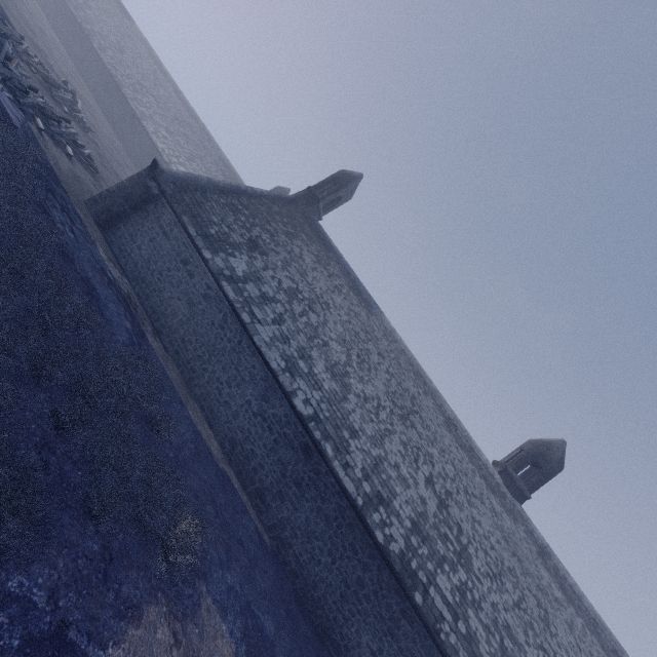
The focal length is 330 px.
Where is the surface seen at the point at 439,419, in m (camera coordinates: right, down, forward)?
(5.62, 4.58, 16.56)

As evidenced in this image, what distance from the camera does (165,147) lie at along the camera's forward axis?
1328 inches

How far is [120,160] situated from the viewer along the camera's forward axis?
2694cm

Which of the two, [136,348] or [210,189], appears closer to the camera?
[136,348]

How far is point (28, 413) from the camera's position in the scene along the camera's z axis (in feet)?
16.6

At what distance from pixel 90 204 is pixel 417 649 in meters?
19.0

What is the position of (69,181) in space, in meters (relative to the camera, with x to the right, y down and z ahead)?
(-10.10, -5.74, 12.80)

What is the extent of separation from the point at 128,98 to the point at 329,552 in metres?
44.8

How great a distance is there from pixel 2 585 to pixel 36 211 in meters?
9.22

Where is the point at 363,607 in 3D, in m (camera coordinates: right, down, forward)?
(1.08, 8.47, 9.98)

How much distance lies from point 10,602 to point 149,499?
8.73 feet

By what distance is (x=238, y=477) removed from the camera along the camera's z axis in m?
10.9

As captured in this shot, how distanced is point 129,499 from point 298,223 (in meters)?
15.8

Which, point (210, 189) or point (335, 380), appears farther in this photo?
point (210, 189)

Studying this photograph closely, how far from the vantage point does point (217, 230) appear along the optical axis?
13828mm

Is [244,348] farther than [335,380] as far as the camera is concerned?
No

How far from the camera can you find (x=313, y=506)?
10.6 metres

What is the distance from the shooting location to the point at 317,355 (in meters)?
13.3

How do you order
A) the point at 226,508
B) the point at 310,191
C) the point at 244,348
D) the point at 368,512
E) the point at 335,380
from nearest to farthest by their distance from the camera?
the point at 226,508 < the point at 368,512 < the point at 244,348 < the point at 335,380 < the point at 310,191

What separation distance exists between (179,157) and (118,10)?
3010 centimetres

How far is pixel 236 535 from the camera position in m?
8.69

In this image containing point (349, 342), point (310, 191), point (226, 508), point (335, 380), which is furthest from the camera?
point (310, 191)

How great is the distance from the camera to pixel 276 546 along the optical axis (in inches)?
409
